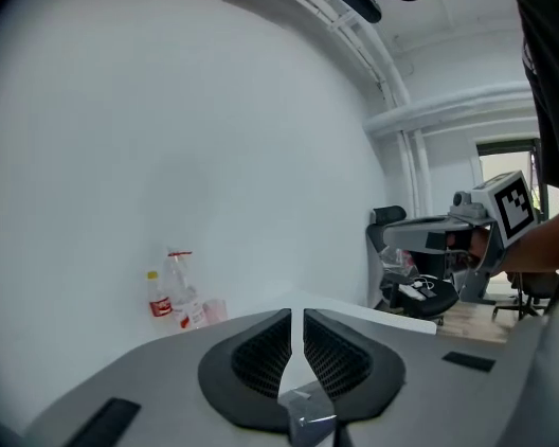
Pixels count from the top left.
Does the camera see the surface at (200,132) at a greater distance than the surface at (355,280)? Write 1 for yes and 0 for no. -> 0
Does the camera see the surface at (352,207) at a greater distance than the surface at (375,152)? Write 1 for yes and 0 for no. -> 0
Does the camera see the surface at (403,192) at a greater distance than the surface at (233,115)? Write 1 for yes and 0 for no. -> 1
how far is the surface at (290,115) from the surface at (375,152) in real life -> The surface at (375,152) and the surface at (290,115) sit about 135.5 cm from each other.
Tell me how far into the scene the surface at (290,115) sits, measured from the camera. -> The distance between the lens and the surface at (290,115) is 80.3 cm.
